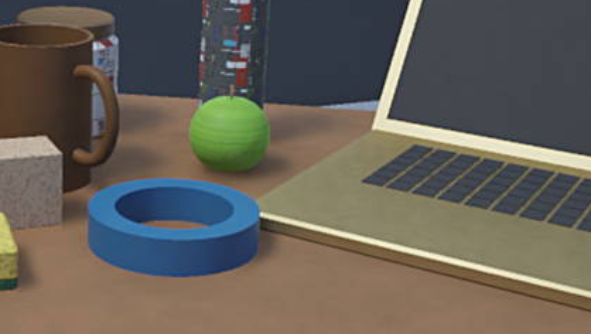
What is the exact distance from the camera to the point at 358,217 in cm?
76.3

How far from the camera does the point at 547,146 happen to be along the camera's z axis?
35.92 inches

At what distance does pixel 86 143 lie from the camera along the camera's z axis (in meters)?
0.81

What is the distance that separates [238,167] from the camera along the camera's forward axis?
2.791 feet

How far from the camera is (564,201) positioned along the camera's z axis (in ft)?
2.69

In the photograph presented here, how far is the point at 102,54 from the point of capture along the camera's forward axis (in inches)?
35.37

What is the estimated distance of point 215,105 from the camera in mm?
847

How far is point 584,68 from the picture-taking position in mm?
922

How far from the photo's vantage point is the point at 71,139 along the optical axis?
79.0cm
